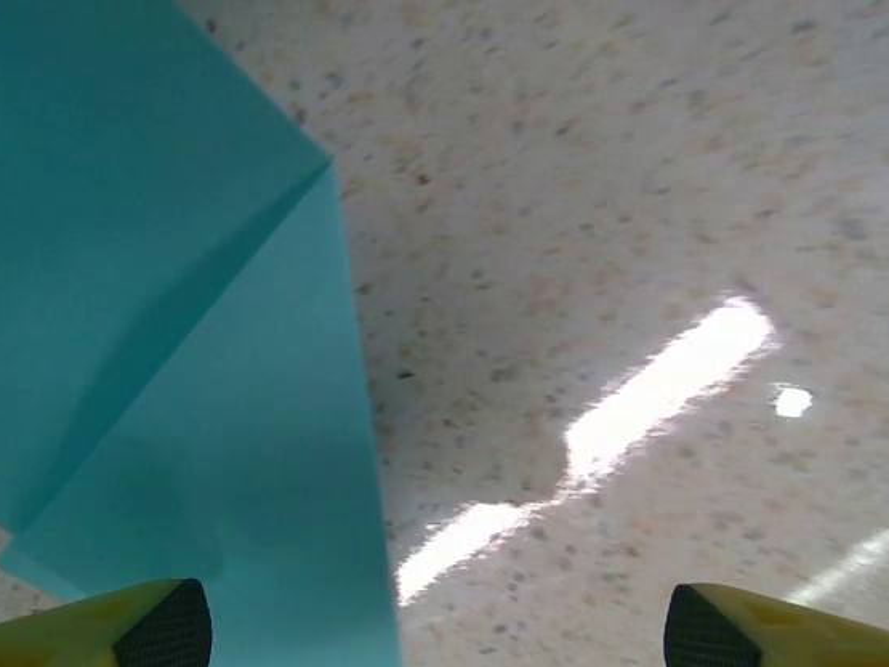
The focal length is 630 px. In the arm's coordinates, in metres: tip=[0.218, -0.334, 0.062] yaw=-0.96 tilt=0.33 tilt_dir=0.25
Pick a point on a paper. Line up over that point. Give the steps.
Paper: at (156, 353)
Where the gripper would land: (411, 500)
Offset right in the picture ≈ -0.053 m
Offset up in the picture ≈ 0.034 m
Picture right, in the arm's axes = (cos(yaw), sin(yaw)) = (cos(-0.96), sin(-0.96)) = (0.574, -0.819)
Picture up, in the arm's axes = (-sin(yaw), cos(yaw)) = (0.819, 0.574)
Move = offset right × picture right + offset up × picture up = -0.053 × (0.574, -0.819) + 0.034 × (0.819, 0.574) = (-0.003, 0.063) m
Target = tip + move = (0.218, -0.334) + (-0.003, 0.063) = (0.215, -0.271) m
Distance to move = √((-0.003)² + 0.063²) = 0.063 m
Already lined up (within 0.02 m)? 0.063 ≥ 0.02, so no
